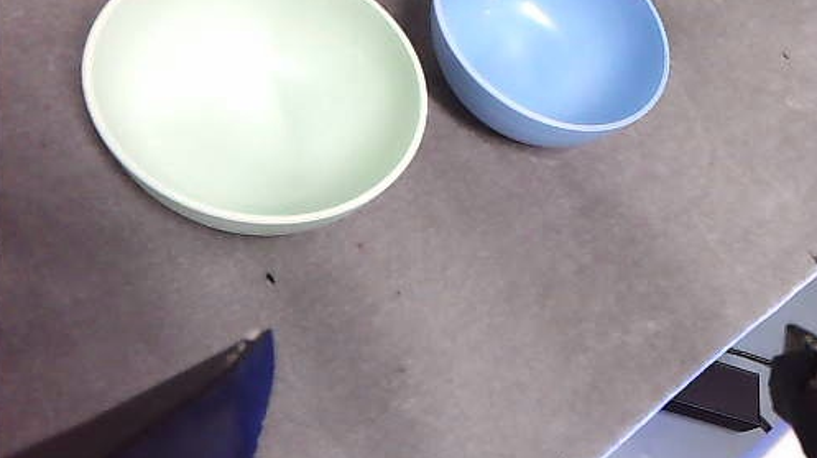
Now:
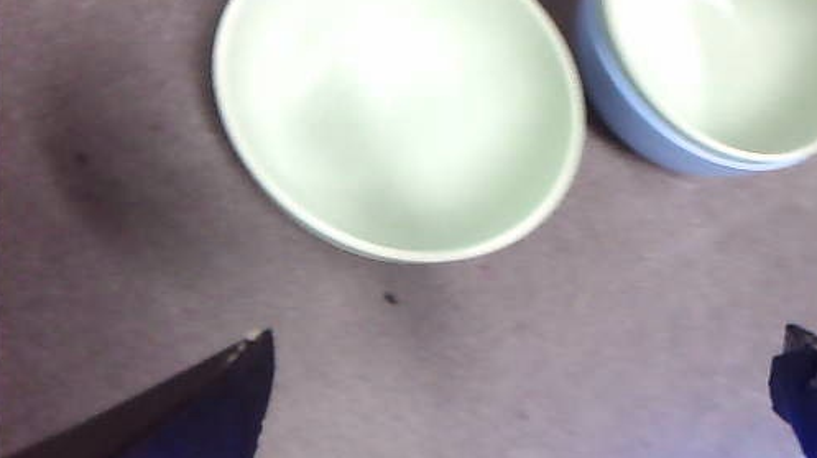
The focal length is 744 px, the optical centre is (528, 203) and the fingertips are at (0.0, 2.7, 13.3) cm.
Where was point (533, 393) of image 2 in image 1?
[412, 350]
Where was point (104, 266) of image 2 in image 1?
[1, 267]
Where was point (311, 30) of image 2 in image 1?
[179, 46]
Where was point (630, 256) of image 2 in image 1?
[498, 227]
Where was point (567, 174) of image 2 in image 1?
[419, 134]
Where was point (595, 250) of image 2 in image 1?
[465, 223]
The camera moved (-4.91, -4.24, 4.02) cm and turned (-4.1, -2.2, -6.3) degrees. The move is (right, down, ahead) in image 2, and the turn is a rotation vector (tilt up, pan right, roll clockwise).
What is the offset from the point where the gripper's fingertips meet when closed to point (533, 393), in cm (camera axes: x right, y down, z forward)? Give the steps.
Same point in image 1: (412, 350)
Lens distortion: small
Corrected for the turn = (412, 350) rotated by (4.1, 2.2, 6.3) degrees = (430, 283)
Disparity in y = 283 - 393 = -110 px
Pixels from centre = 283 - 203 = 80 px
Depth = (focal length * move down - pixels from centre * move ahead) / disparity = (744 * (-4.24) - 80 * 4.02) / (-110) = (-3154.56 - 321.6) / (-110) = -3476.16 / (-110) = 31.6 cm
Right of the camera = (x - centre x) * depth / focal length = (533 - 528) * 31.6 / 744 = 0.2 cm
Down from the camera = (y - centre y) * depth / focal length = (393 - 203) * 31.6 / 744 = 8.1 cm
From the fingertips = (right, down, depth) - fingertips = (0.2, 8.1, 31.6) - (0.0, 2.7, 13.3) = (0.2, 5.4, 18.3) cm
Is that point where the fingertips would close? no
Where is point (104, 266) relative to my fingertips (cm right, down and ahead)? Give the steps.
Same point in image 1: (1, 267)
Lens distortion: small
Corrected for the turn = (1, 267) rotated by (4.1, 2.2, 6.3) degrees = (42, 158)
Disparity in y = 158 - 266 = -108 px
Pixels from centre = 158 - 203 = -45 px
Depth = (focal length * move down - pixels from centre * move ahead) / disparity = (744 * (-4.24) - (-45) * 4.02) / (-108) = (-3154.56 - (-180.9)) / (-108) = -2973.66 / (-108) = 27.5 cm
Right of the camera ≈ -15.5 cm
Down from the camera ≈ 2.3 cm
From the fingertips = (right, down, depth) - fingertips = (-15.5, 2.3, 27.5) - (0.0, 2.7, 13.3) = (-15.5, -0.4, 14.2) cm
Is that point where the fingertips would close? no
